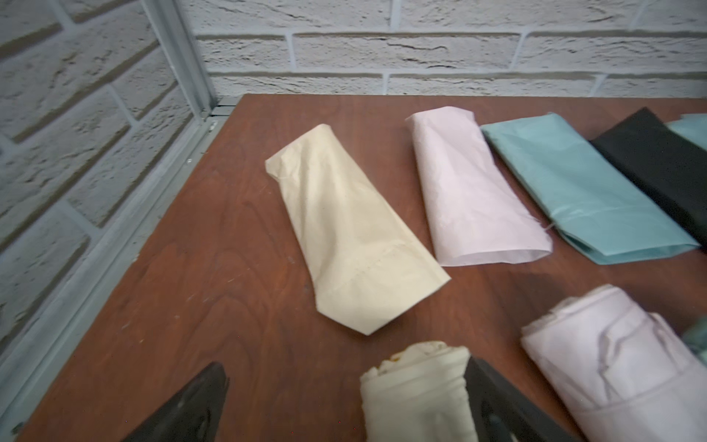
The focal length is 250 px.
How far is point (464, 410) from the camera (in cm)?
10.1
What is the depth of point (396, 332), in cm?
16.3
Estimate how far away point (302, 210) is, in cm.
19.9
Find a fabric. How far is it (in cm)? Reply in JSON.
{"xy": [374, 272], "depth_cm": 16.3}
